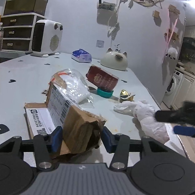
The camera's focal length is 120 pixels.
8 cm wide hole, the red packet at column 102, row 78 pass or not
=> yes
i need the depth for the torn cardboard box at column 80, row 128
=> 12.7 cm
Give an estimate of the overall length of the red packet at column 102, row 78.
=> 8.9 cm
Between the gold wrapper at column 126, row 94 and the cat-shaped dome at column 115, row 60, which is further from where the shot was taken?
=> the cat-shaped dome
